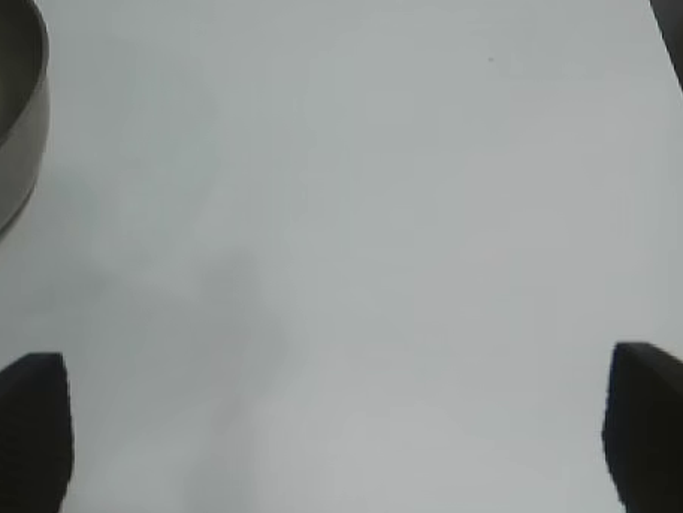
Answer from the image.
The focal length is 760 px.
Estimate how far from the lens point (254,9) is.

Roughly 0.545 meters.

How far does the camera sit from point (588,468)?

Roughly 0.346 meters.

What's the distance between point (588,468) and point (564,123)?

Roughly 0.224 meters.

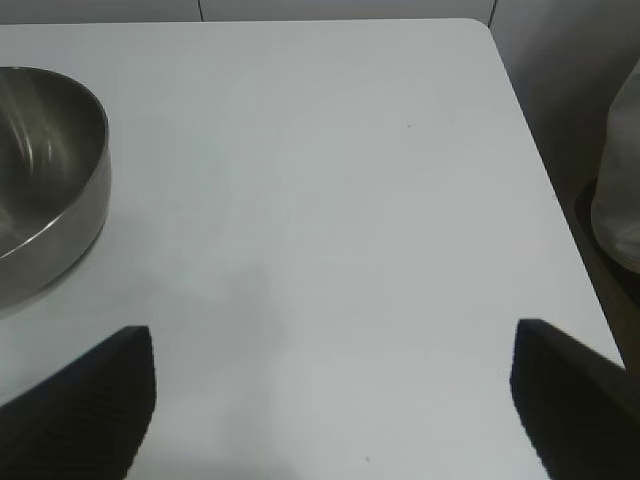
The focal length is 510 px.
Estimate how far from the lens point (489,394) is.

Roughly 0.341 meters.

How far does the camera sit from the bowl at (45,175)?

Roughly 0.454 meters.

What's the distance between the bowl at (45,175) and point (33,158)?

Roughly 0.018 meters.

